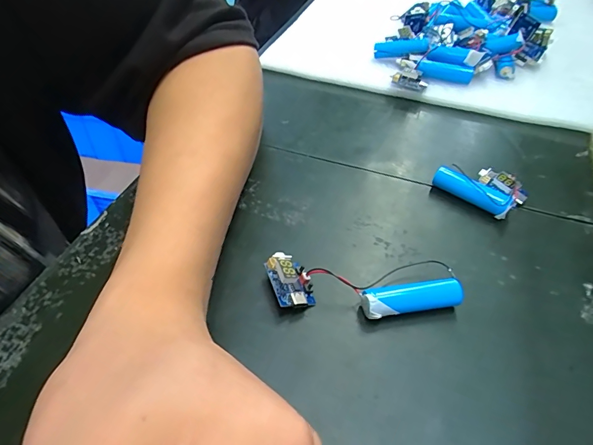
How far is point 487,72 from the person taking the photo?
1.201 feet

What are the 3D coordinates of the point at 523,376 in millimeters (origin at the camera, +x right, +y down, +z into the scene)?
(106, 72, 185)

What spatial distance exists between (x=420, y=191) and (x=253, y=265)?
0.421ft

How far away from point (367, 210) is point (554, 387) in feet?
0.44

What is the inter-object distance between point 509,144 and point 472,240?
0.386 ft

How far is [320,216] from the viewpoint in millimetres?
251

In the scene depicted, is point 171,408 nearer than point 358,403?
Yes

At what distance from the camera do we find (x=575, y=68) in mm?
378

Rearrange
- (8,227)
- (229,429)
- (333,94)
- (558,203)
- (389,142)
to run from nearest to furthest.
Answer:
(229,429) → (8,227) → (558,203) → (389,142) → (333,94)

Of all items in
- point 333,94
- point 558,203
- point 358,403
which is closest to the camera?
point 358,403

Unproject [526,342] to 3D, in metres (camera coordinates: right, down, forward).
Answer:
(0.114, 0.059, 0.196)

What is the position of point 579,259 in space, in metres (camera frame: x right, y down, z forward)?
(0.166, 0.022, 0.231)

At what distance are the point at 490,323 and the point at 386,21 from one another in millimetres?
703

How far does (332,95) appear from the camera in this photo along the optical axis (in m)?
0.37

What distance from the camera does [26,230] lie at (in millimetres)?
240

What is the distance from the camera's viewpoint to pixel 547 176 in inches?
11.26

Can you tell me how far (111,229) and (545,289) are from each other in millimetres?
253

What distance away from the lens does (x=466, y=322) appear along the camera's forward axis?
0.20 m

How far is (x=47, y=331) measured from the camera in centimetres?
19.5

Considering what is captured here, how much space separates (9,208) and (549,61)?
473 mm

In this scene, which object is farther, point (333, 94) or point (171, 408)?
point (333, 94)

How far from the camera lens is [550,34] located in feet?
1.30
